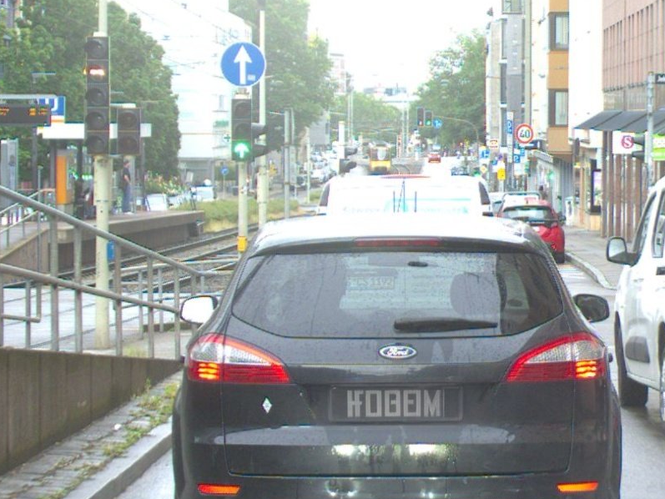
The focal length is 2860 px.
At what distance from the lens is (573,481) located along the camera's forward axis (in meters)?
10.6

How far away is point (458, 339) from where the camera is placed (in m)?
10.6

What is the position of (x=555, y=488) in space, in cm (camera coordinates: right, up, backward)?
(82, -88, -1055)

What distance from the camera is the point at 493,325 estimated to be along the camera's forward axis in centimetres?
1059

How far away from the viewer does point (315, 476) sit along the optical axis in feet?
34.7

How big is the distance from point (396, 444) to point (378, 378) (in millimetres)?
250

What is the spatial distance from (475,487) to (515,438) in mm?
256

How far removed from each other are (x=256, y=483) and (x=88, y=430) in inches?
271

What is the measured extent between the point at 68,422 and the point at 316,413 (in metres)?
6.33

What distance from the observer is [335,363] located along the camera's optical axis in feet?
34.7

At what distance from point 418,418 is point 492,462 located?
1.05ft

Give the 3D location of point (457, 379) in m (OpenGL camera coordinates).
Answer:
(0.46, -0.48, -10.57)

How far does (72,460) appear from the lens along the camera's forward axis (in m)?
16.1

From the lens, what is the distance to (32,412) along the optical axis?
15220mm

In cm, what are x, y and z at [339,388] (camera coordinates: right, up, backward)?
(2, -51, -1056)

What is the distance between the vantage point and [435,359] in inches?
416

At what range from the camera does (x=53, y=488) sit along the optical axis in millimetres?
14559
